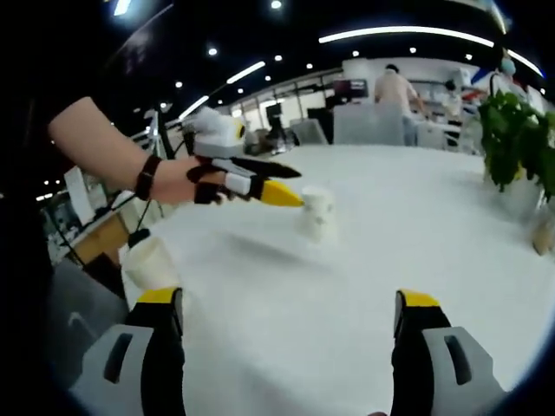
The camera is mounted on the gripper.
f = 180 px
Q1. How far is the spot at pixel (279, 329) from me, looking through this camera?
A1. 18.3 cm.

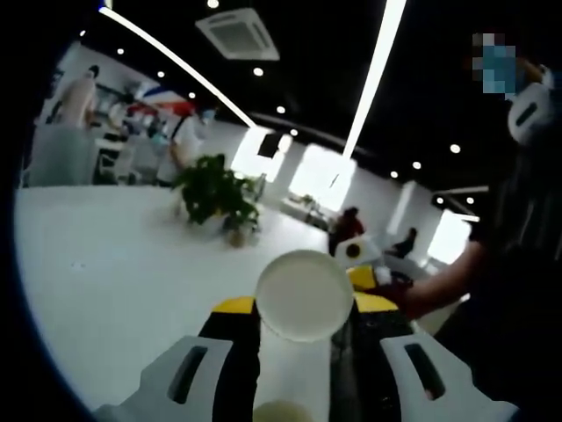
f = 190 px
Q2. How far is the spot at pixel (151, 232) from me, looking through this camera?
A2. 50.2 cm.

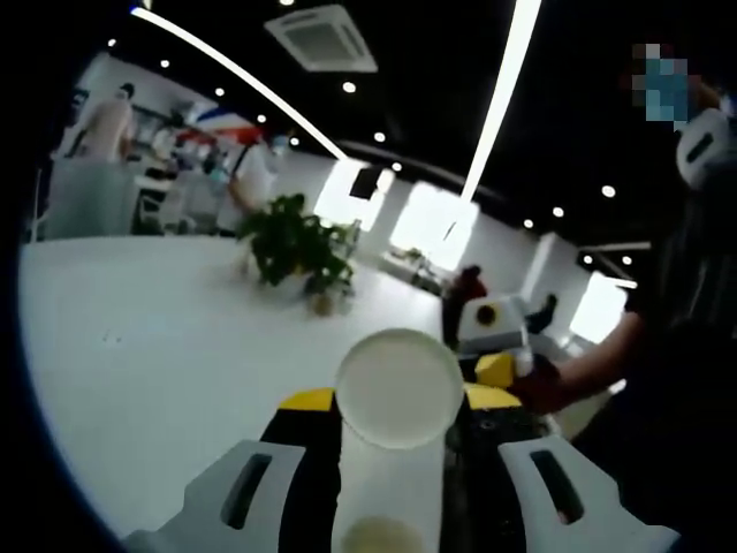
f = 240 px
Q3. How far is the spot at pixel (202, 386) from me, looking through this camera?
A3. 27.7 cm.

